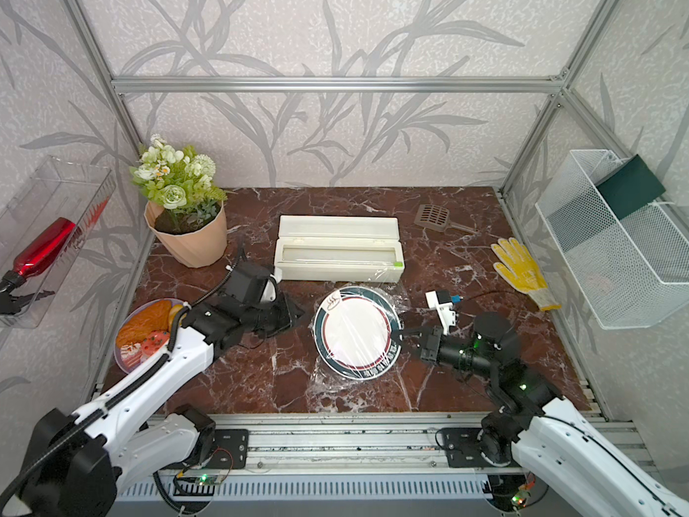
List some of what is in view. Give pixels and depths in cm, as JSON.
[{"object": "dark green card", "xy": [631, 186], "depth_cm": 74.2}, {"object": "white green artificial flowers", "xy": [176, 182], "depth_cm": 85.6}, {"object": "beige flower pot", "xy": [205, 246], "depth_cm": 93.2}, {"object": "brown slotted spatula", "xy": [436, 218], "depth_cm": 112.2}, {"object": "yellow work glove", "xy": [520, 271], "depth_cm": 102.4}, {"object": "red spray bottle", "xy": [53, 241], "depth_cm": 65.4}]
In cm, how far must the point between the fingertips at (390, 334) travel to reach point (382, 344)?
2.5
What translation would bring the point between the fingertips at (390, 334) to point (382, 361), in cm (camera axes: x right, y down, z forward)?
-2.1, 4.5, -2.6
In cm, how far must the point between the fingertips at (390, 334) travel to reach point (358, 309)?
7.9
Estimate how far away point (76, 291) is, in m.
0.862
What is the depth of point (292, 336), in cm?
91.2
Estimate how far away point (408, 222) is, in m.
1.156
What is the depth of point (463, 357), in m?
0.653
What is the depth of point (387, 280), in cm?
82.6
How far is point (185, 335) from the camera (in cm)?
54.4
